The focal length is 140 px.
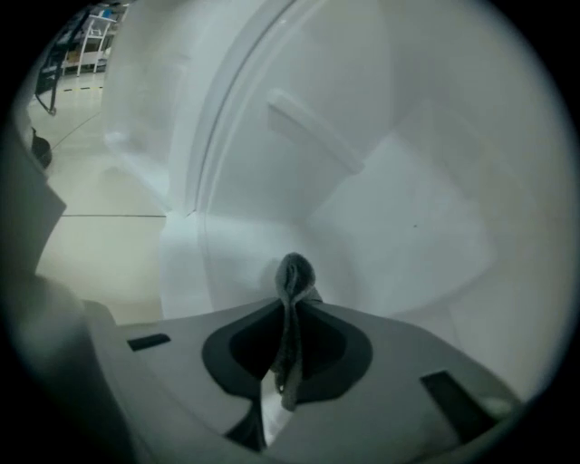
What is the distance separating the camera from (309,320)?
80 millimetres

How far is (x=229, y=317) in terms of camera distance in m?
0.064

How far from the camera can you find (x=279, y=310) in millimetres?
90

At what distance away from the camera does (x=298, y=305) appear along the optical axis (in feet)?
0.307

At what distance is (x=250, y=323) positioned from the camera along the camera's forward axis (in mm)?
63

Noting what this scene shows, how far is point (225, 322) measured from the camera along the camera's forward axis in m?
0.059

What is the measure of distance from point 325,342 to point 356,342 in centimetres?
2.6

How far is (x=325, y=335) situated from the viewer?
66 mm

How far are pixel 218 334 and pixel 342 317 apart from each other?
64 millimetres

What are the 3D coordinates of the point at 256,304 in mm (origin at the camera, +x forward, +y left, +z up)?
(85, 24, -51)

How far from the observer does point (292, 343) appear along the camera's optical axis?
0.088 metres

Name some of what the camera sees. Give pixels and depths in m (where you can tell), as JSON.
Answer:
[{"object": "white cabinet wall", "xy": [399, 217]}, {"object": "grey cloth", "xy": [292, 314], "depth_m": 0.094}]

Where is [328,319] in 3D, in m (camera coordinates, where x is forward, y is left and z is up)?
(0.068, -0.021, -0.051)
